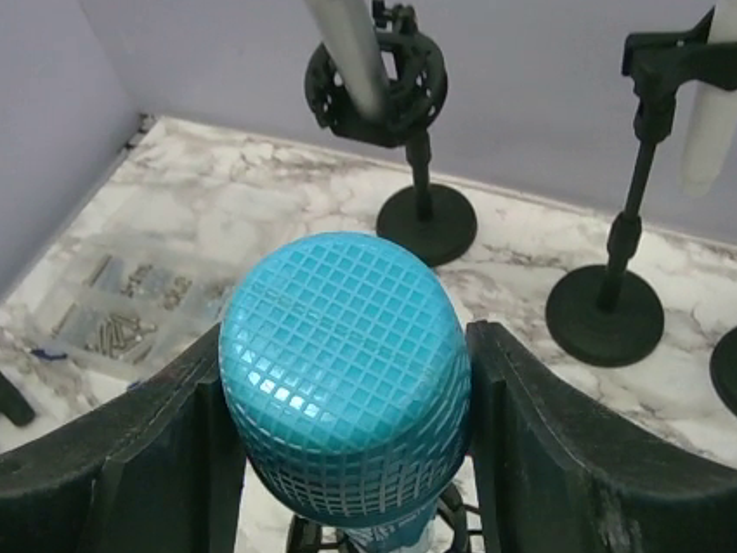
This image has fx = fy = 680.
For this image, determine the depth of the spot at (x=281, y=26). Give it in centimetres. 71.3 centimetres.
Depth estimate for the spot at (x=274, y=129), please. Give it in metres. 0.858 metres.
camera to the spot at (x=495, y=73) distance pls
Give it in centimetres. 64.6 centimetres.
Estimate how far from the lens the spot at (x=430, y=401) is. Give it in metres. 0.106 metres.
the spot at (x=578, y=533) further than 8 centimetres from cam No.
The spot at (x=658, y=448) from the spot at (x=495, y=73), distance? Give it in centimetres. 61.5 centimetres.
